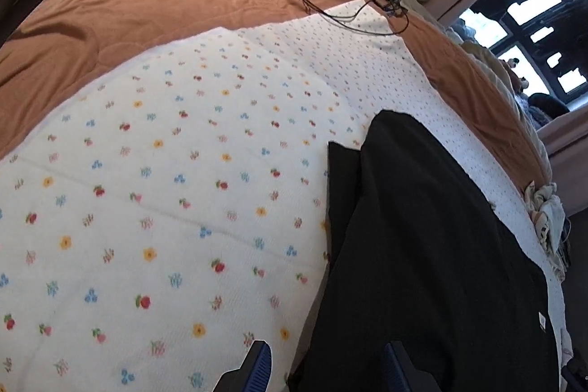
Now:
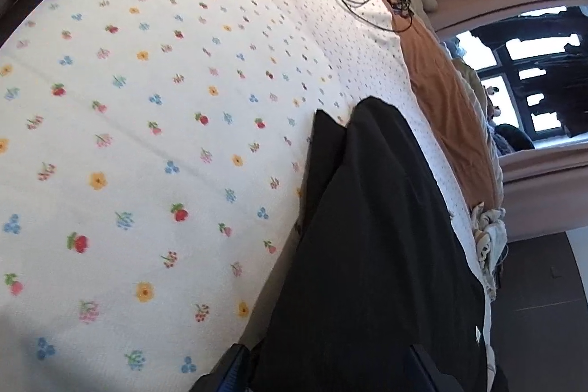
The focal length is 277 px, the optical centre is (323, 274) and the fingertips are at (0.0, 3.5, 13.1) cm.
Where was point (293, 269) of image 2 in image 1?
[325, 294]
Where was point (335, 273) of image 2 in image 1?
[363, 292]
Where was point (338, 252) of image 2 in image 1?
[364, 272]
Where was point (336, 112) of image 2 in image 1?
[351, 137]
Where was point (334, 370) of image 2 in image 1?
[370, 377]
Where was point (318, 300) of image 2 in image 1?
[349, 318]
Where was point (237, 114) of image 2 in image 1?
[253, 171]
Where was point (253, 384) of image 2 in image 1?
out of view
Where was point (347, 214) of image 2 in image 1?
[368, 236]
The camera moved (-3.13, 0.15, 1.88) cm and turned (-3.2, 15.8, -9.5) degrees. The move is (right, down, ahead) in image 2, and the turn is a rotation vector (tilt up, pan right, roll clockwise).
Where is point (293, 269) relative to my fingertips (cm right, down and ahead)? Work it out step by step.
In image 1: (325, 294)
Lens distortion: small
Without the rotation = (325, 294) rotated by (3.2, -15.8, 9.5) degrees = (245, 272)
Disparity in x = 245 - 293 = -48 px
Pixels from centre = 245 - 323 = -78 px
Depth = (focal length * move right - pixels from centre * move ahead) / disparity = (277 * (-3.13) - (-78) * 1.88) / (-48) = (-867.01 - (-146.64)) / (-48) = -720.37 / (-48) = 15.0 cm
Right of the camera = (x - centre x) * depth / focal length = (293 - 323) * 15.0 / 277 = -1.6 cm
Down from the camera = (y - centre y) * depth / focal length = (269 - 274) * 15.0 / 277 = -0.3 cm
Offset = (right, down, depth) - fingertips = (-1.6, -0.3, 15.0) - (0.0, 3.5, 13.1) = (-1.6, -3.8, 1.9) cm
Would the fingertips close on that exact spot? no
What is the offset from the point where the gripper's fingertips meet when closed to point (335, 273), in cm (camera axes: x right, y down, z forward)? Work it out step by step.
In image 1: (363, 292)
Lens distortion: small
Without the rotation = (363, 292) rotated by (3.2, -15.8, 9.5) degrees = (284, 276)
Disparity in x = 284 - 335 = -51 px
Pixels from centre = 284 - 323 = -39 px
Depth = (focal length * move right - pixels from centre * move ahead) / disparity = (277 * (-3.13) - (-39) * 1.88) / (-51) = (-867.01 - (-73.32)) / (-51) = -793.69 / (-51) = 15.6 cm
Right of the camera = (x - centre x) * depth / focal length = (335 - 323) * 15.6 / 277 = 0.7 cm
Down from the camera = (y - centre y) * depth / focal length = (273 - 274) * 15.6 / 277 = -0.1 cm
Offset = (right, down, depth) - fingertips = (0.7, -0.1, 15.6) - (0.0, 3.5, 13.1) = (0.7, -3.6, 2.5) cm
Would the fingertips close on that exact spot? no
